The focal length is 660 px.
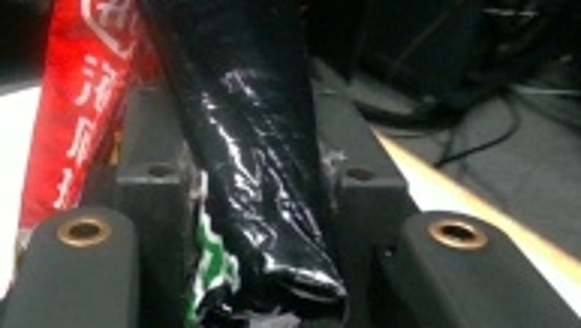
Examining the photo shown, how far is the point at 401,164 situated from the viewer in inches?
24.87

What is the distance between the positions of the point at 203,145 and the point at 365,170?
2.0 centimetres

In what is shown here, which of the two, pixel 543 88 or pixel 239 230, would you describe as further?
pixel 543 88

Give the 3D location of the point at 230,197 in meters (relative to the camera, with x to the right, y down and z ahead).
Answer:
(-0.007, 0.004, 0.077)

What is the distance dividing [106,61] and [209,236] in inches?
3.60

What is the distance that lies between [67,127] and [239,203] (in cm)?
11.0

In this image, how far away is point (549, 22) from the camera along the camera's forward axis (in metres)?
2.15

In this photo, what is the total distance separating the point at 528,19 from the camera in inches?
80.52

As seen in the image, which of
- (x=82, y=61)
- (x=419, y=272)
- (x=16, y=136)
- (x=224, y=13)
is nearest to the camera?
(x=419, y=272)

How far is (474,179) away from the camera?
178.6 centimetres

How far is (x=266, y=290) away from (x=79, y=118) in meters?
0.11

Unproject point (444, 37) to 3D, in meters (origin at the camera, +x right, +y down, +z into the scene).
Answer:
(0.384, -0.329, 1.761)

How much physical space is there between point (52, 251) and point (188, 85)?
1.20 inches

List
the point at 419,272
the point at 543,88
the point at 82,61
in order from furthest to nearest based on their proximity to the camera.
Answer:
the point at 543,88 → the point at 82,61 → the point at 419,272

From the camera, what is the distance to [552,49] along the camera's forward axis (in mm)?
2258

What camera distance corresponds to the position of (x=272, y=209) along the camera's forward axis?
0.08 m

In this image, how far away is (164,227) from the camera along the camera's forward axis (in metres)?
0.07

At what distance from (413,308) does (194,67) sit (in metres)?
0.04

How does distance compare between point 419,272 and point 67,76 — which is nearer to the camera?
point 419,272

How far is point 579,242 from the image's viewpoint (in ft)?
5.43

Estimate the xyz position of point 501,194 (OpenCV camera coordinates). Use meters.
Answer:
(0.505, 0.068, 1.751)

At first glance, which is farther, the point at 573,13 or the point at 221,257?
the point at 573,13

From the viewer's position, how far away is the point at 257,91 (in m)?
0.09
